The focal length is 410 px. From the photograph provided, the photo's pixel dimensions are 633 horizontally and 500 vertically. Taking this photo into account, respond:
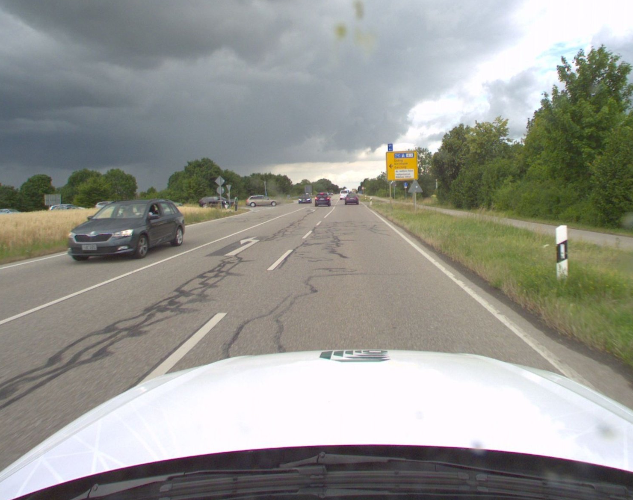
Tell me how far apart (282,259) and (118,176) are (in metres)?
79.2

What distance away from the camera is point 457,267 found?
26.8ft

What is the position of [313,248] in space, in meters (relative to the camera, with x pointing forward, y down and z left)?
(11.62, -0.07, 0.06)

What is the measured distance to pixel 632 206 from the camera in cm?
1365

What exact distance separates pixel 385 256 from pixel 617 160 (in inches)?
434

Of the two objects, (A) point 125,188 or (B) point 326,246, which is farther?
(A) point 125,188

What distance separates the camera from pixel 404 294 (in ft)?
20.3

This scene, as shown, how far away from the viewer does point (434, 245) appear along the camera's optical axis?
1117 cm

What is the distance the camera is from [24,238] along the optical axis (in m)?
13.9

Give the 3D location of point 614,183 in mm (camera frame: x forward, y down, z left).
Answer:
(14530, -2414, -11157)

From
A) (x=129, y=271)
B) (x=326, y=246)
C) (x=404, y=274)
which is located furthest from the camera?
(x=326, y=246)

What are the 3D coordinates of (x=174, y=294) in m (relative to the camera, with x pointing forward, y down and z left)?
(6.78, 0.65, 2.18)

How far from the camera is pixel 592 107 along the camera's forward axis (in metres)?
17.1

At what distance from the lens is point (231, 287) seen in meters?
7.01

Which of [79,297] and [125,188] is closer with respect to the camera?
[79,297]

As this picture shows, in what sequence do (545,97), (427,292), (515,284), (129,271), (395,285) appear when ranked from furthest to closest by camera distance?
(545,97)
(129,271)
(395,285)
(427,292)
(515,284)

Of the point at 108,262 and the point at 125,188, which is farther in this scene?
the point at 125,188

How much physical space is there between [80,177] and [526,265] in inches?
3553

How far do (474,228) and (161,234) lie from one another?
973 centimetres

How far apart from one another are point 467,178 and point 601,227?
1861 centimetres

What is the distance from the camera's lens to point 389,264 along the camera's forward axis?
863 centimetres

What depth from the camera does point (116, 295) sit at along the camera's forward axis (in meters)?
6.74

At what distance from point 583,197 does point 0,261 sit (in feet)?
70.5
